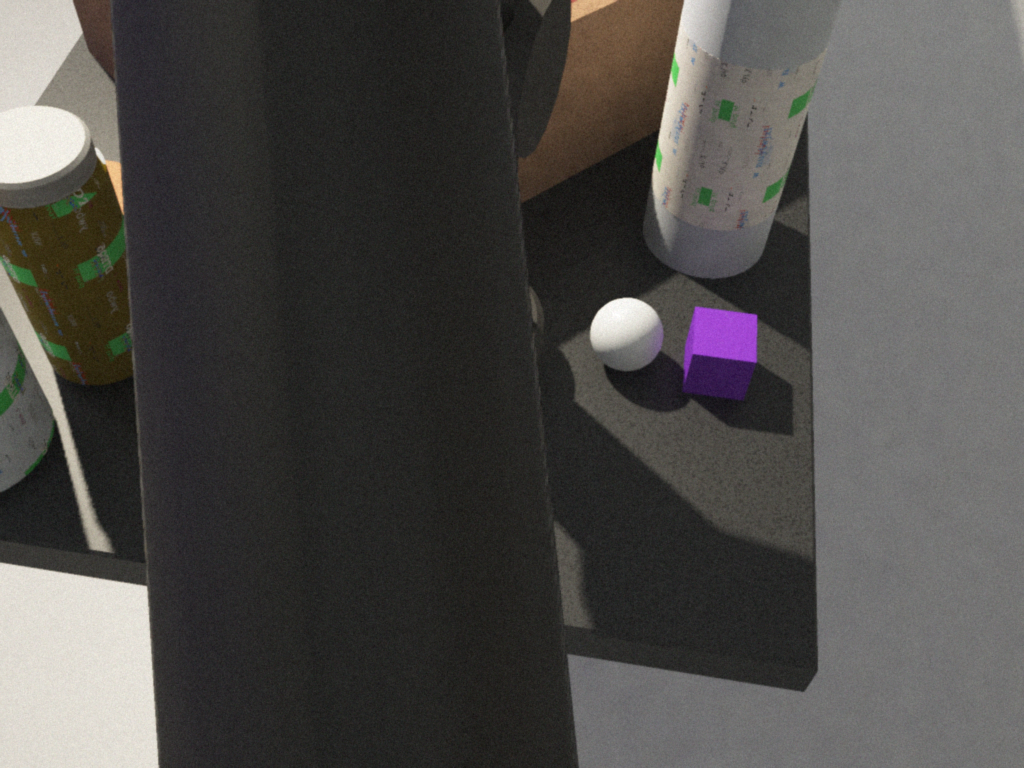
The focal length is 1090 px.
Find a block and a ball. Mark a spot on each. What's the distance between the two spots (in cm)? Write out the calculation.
Block: pixel (720, 353), depth: about 57.5 cm
Ball: pixel (626, 334), depth: about 57.9 cm
Offset in the image plane: about 5.0 cm
Depth offset = 57.9 - 57.5 = 0.4 cm
Total distance = sqrt(offset in the image plane^2 + depth offset^2) = sqrt(5.0^2 + 0.4^2) = 5.0 cm
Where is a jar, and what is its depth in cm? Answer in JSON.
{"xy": [65, 243], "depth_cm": 50.2}
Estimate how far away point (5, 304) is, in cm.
62.1
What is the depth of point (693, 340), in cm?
58.0
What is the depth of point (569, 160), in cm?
69.1
